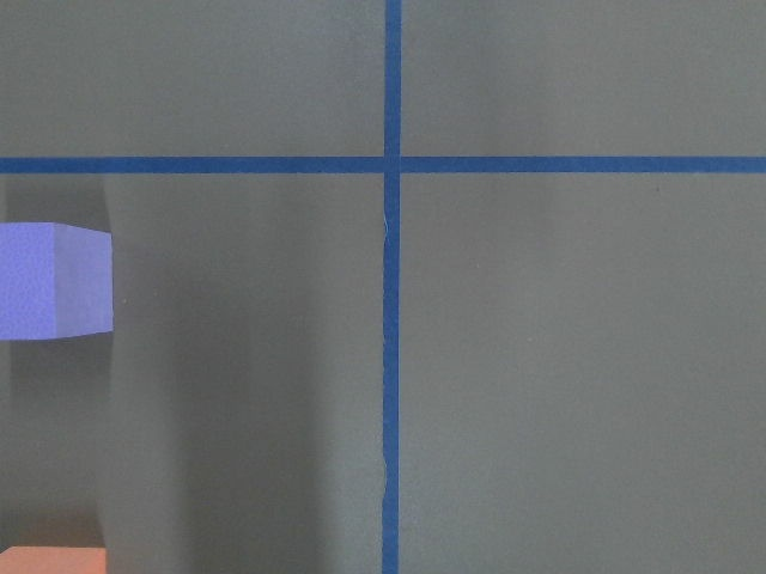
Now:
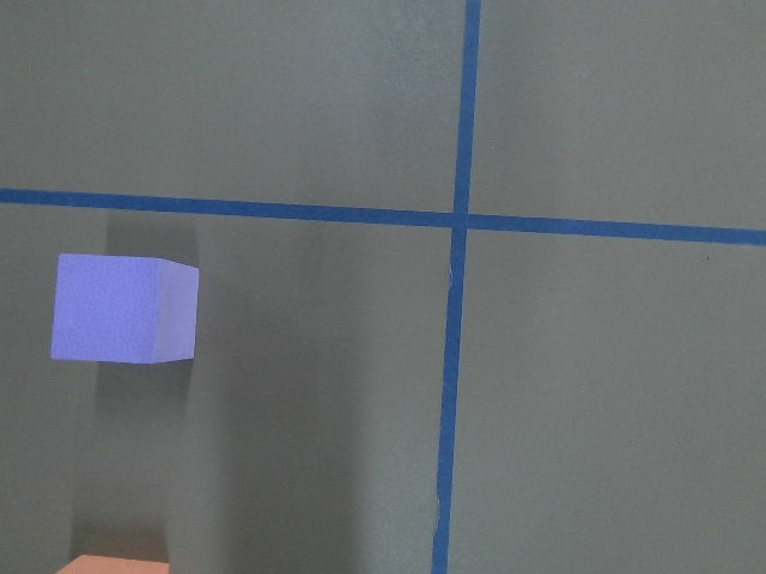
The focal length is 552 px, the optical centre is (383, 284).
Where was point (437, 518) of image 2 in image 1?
[385, 481]
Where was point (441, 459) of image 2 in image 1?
[385, 420]
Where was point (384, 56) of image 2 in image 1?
out of view
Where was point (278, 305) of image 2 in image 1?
[200, 268]
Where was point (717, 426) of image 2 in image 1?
[672, 367]
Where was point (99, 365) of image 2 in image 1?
[11, 344]
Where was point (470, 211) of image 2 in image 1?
[403, 153]
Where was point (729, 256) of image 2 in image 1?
[680, 187]
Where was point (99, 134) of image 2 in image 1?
out of view
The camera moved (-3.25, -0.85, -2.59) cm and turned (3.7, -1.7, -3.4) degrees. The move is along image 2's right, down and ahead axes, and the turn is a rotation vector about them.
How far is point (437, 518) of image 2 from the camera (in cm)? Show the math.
Match in image 1: (385, 481)
Lens distortion: small
With the camera's turn undone = (385, 481) rotated by (-3.7, 1.7, 3.4) degrees = (389, 522)
Parallax in x = 389 - 437 = -48 px
Pixels from centre = 389 - 383 = 6 px
Depth = (focal length × move right - pixels from centre × move ahead) / parallax = (552 × (-3.25) - 6 × (-2.59)) / (-48) = (-1794 - (-15.54)) / (-48) = -1778.46 / (-48) = 37.1 cm
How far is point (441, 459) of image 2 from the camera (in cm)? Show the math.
Match in image 1: (385, 420)
Lens distortion: small
With the camera's turn undone = (385, 420) rotated by (-3.7, 1.7, 3.4) degrees = (392, 459)
Parallax in x = 392 - 441 = -49 px
Pixels from centre = 392 - 383 = 9 px
Depth = (focal length × move right - pixels from centre × move ahead) / parallax = (552 × (-3.25) - 9 × (-2.59)) / (-49) = (-1794 - (-23.31)) / (-49) = -1770.69 / (-49) = 36.1 cm
